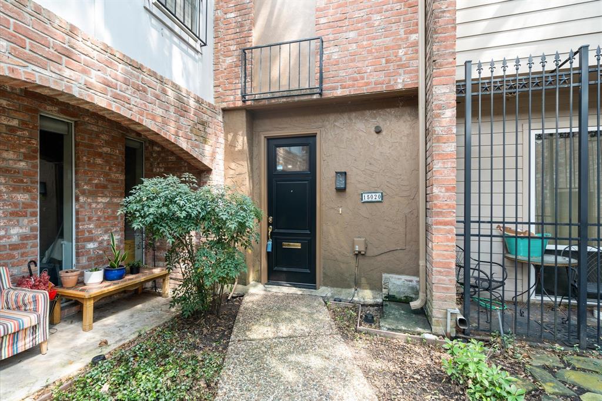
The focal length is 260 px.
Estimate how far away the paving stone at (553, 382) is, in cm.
199.8
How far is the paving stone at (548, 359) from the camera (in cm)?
228.1
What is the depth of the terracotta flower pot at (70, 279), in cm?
293.6
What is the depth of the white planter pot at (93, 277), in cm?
302.5
